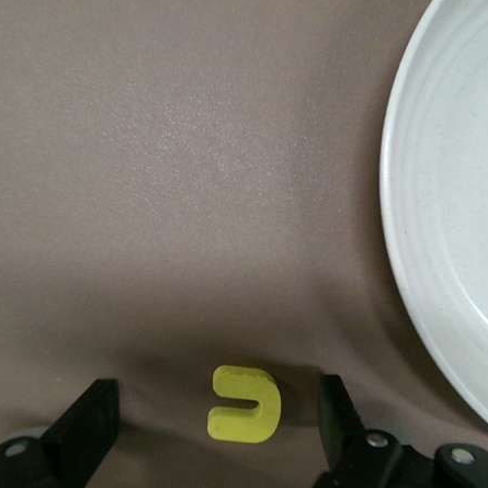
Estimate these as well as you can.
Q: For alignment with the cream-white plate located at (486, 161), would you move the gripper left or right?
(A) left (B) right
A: (B)
